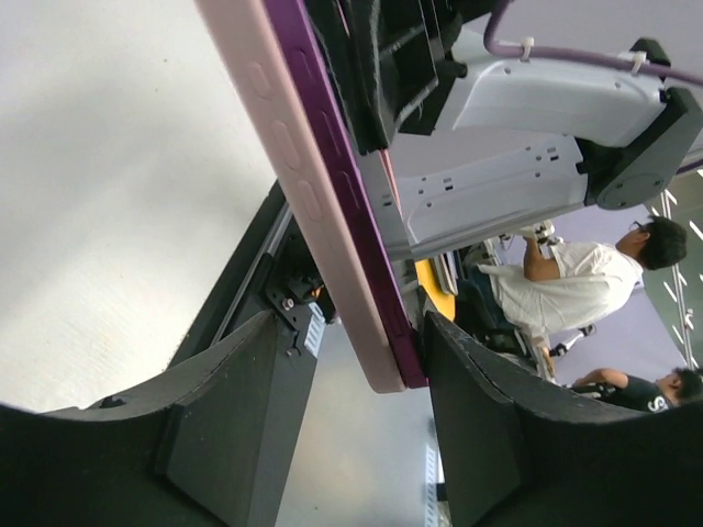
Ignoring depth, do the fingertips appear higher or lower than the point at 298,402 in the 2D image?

higher

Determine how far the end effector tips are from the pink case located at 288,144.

about 6.8 cm

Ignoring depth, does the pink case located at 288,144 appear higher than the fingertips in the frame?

yes

